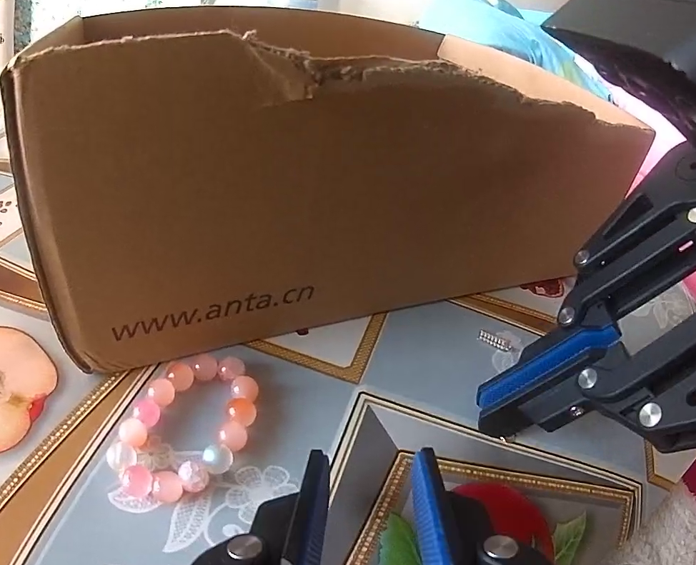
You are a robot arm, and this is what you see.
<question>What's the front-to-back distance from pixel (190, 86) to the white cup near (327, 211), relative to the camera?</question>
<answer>Can't see any white cup</answer>
<question>Check whether the camera can see a cardboard box. Answer yes or no.</question>
<answer>Yes</answer>
